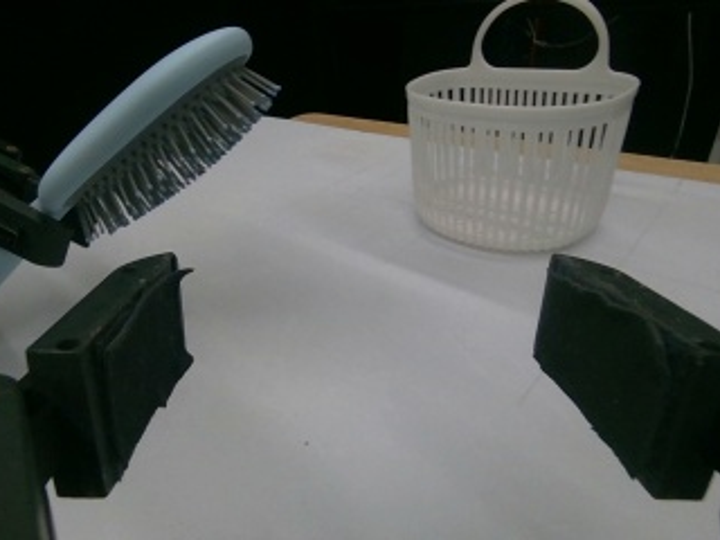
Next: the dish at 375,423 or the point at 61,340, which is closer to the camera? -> no dish in view
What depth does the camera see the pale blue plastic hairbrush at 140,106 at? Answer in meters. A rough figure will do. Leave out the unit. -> 0.18
